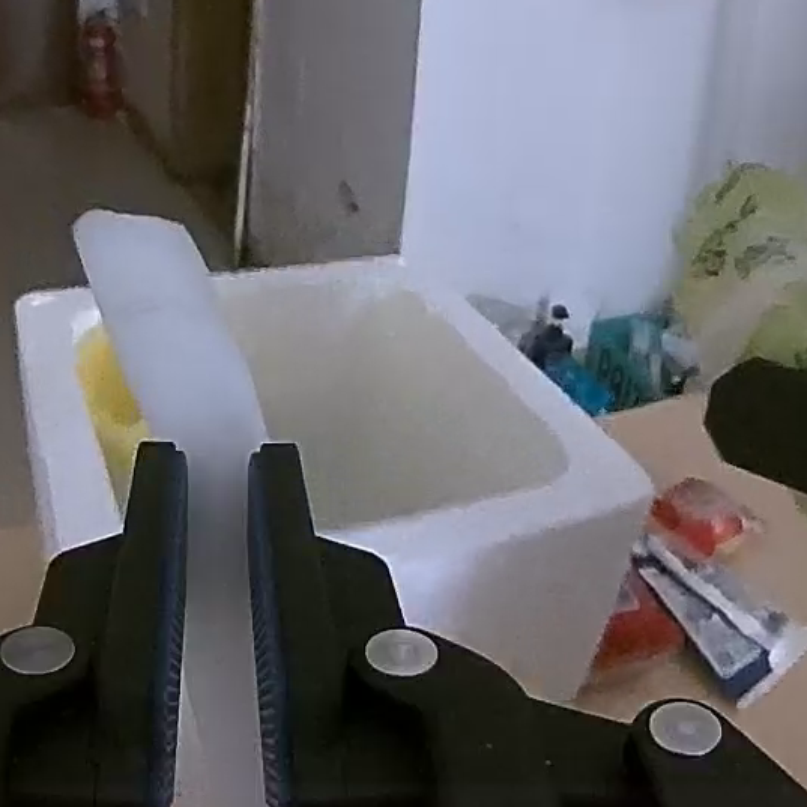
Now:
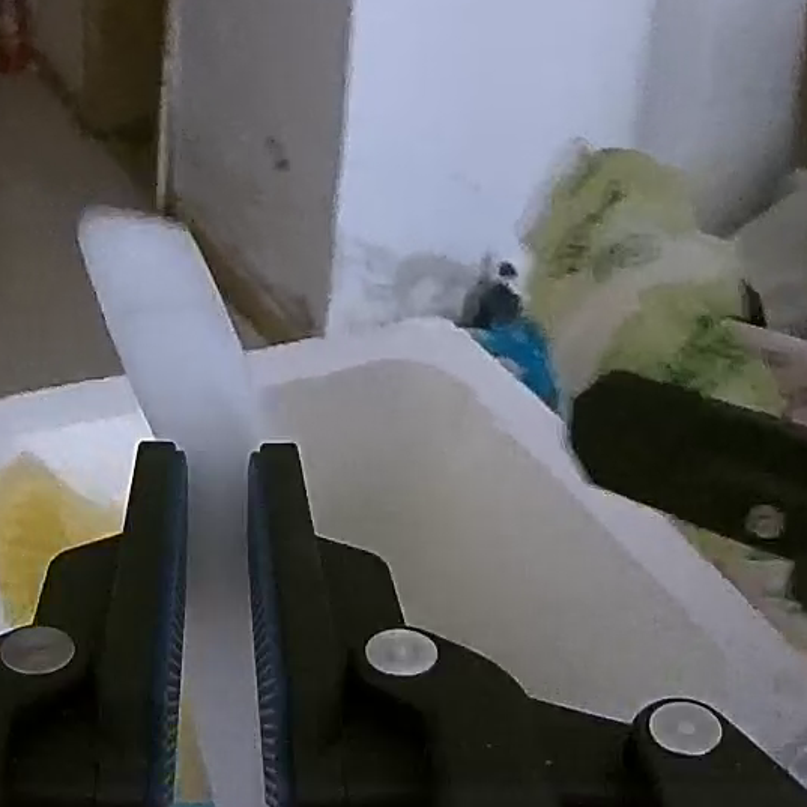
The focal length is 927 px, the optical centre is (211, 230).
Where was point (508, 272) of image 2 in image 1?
[561, 311]
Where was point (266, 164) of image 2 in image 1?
[336, 206]
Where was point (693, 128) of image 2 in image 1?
hidden
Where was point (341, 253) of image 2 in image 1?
hidden
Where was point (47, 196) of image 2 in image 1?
hidden
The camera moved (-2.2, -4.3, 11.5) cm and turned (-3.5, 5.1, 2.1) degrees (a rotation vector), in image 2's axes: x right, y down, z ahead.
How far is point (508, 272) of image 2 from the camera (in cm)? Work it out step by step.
Match in image 1: (561, 311)
Lens distortion: too large to triangulate
Depth ≈ 176.2 cm
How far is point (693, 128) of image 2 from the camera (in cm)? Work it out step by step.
Match in image 1: hidden, so can't triangulate
Depth ≈ 188.5 cm
